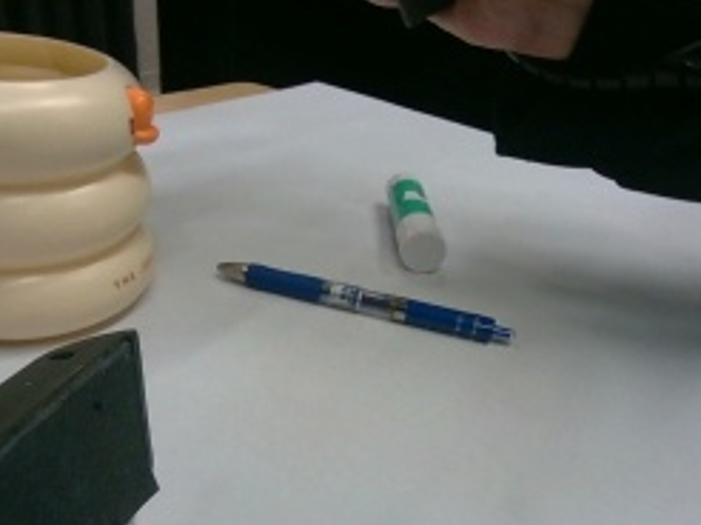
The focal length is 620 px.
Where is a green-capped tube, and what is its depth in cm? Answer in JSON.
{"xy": [411, 223], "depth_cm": 34.8}
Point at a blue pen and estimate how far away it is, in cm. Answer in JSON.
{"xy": [369, 301], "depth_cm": 30.2}
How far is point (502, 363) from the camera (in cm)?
28.8
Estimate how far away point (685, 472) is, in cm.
24.5
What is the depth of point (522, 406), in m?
0.263
